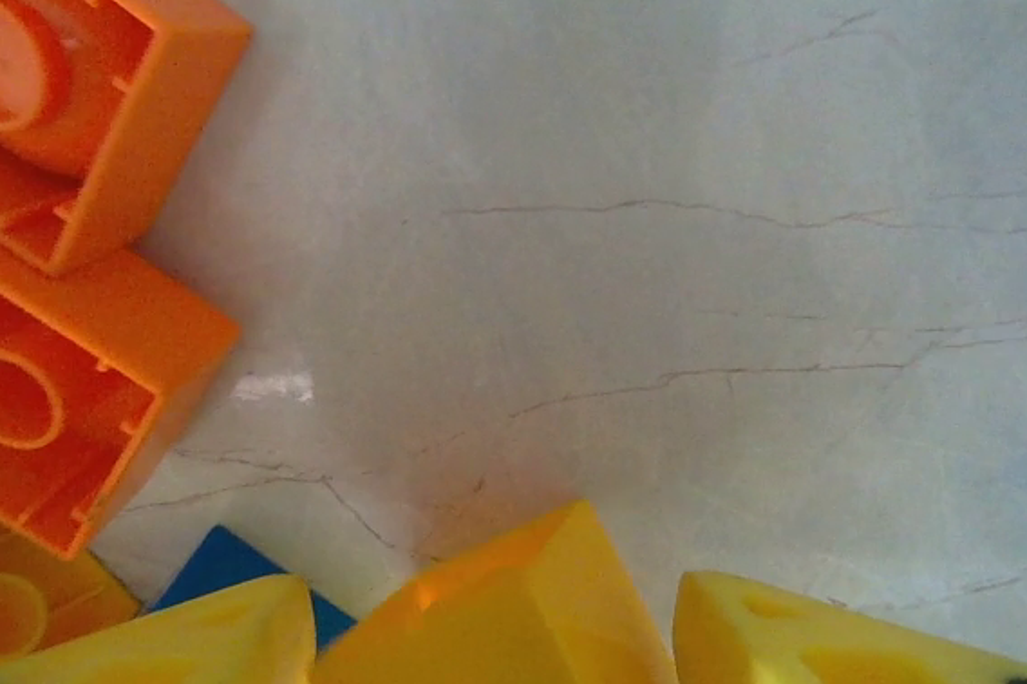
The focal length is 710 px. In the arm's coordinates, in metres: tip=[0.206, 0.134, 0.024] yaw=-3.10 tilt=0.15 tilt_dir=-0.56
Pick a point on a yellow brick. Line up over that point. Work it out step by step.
Yellow brick: at (508, 666)
Spot straight below the gripper: (491, 610)
Offset right in the picture ~ 0.003 m
Offset up in the picture ~ 0.005 m, after correcting for the viewing angle (in raw pixels, the point is below the landing spot)
Picture right, in the arm's axes = (cos(yaw), sin(yaw)) = (cos(-3.10), sin(-3.10)) = (-0.999, -0.042)
Picture up, in the arm's axes = (-sin(yaw), cos(yaw)) = (0.042, -0.999)
Move = offset right * picture right + offset up * picture up = 0.003 * (-0.999, -0.042) + 0.005 * (0.042, -0.999) = (-0.003, -0.005) m
New position = tip + move = (0.206, 0.134) + (-0.003, -0.005) = (0.203, 0.129) m
Length of the move = sqrt((-0.003)**2 + (-0.005)**2) = 0.006 m
Lined up to begin with (within 0.02 m)? 0.006 < 0.02, so yes
